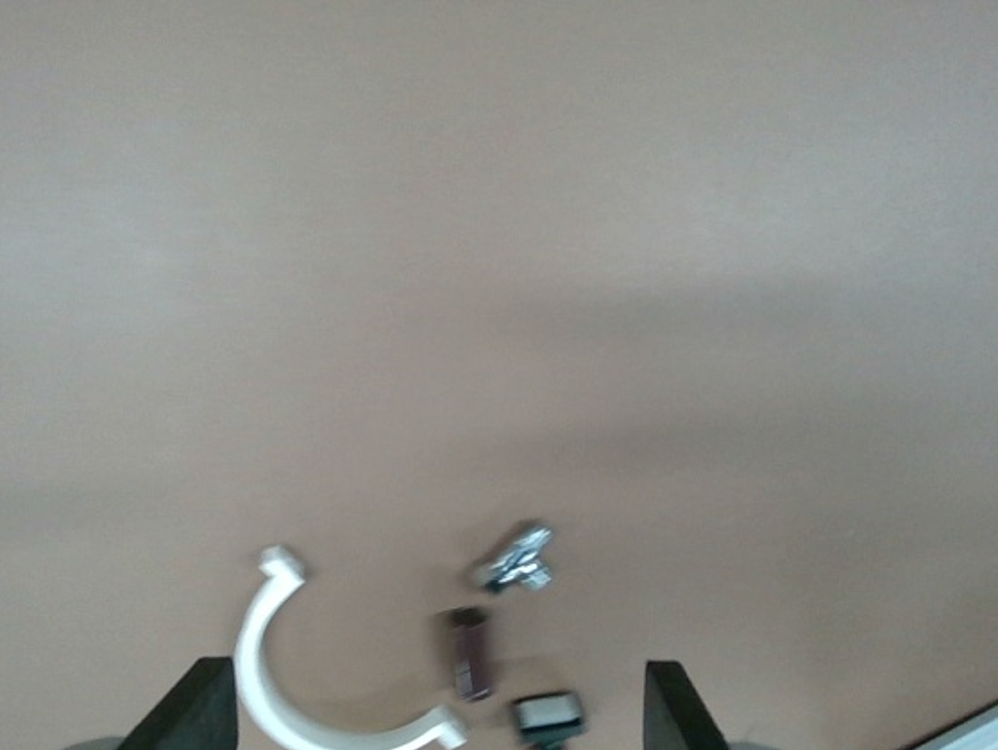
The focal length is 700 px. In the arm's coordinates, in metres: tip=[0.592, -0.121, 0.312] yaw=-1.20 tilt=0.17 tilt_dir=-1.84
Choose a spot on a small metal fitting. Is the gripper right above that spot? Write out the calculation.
Small metal fitting: pixel (515, 562)
Where the gripper would land: (403, 442)
Offset right in the picture ≈ 0.074 m
Offset up in the picture ≈ -0.086 m
Picture right, in the arm's axes = (cos(yaw), sin(yaw)) = (cos(-1.20), sin(-1.20)) = (0.362, -0.932)
Picture up, in the arm's axes = (-sin(yaw), cos(yaw)) = (0.932, 0.362)
Move = offset right × picture right + offset up × picture up = 0.074 × (0.362, -0.932) + (-0.086) × (0.932, 0.362) = (-0.053, -0.100) m
Target = tip + move = (0.592, -0.121) + (-0.053, -0.100) = (0.539, -0.221) m
Length of the move = √((-0.053)² + (-0.100)²) = 0.113 m
Lined up (within 0.02 m)? 0.113 ≥ 0.02, so no
